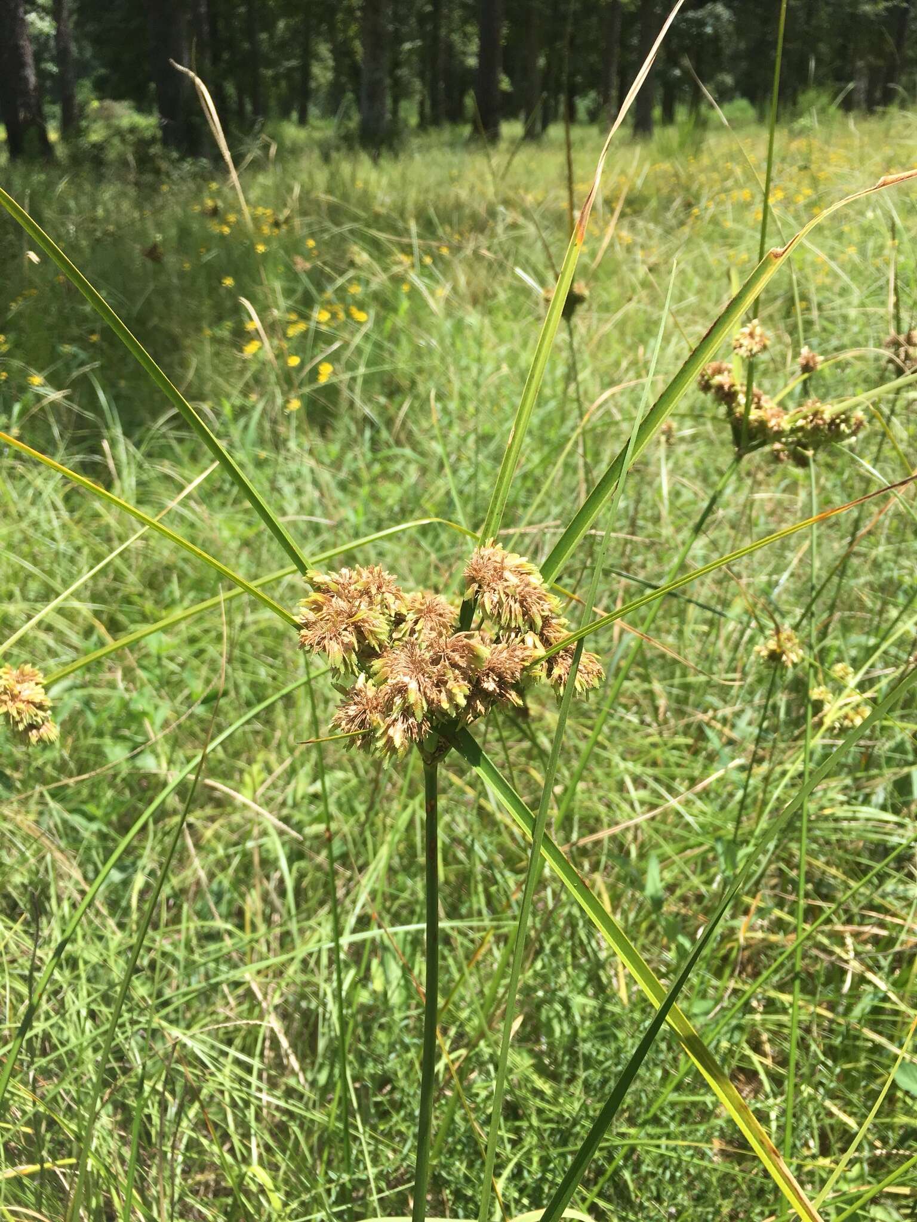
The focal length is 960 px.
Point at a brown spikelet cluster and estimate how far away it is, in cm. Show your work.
Location: (434, 647)
Edge pixels: (302, 647), (593, 654)
Span in the image = √((593 − 302)² + (654 − 647)²) = 291 px
Physical span ≈ 5.3 cm
Depth = focal length × physical span ÷ span in the image = 960 × 5.3 ÷ 291 = 17.5 cm
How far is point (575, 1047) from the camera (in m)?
0.230
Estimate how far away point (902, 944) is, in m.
0.236
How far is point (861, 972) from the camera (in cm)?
23.4
